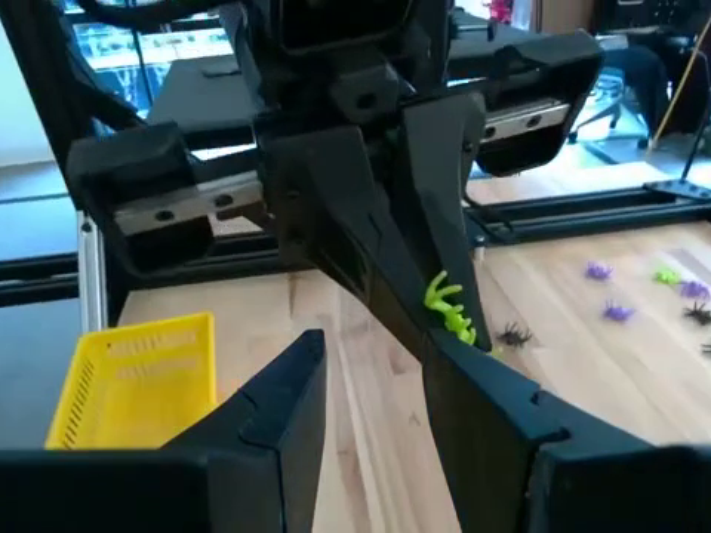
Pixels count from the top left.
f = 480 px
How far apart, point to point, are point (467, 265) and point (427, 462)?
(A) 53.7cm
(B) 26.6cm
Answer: (B)
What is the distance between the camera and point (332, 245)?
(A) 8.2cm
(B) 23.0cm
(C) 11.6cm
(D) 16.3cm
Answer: (D)
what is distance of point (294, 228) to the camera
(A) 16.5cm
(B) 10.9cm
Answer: (A)
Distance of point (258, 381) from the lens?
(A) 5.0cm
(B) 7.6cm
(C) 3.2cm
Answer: (B)
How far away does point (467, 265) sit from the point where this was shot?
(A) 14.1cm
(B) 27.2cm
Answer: (A)
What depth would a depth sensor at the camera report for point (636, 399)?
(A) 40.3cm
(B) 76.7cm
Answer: (A)
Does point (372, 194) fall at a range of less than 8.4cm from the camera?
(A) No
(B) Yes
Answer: (A)
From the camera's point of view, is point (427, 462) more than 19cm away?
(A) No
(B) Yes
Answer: (B)
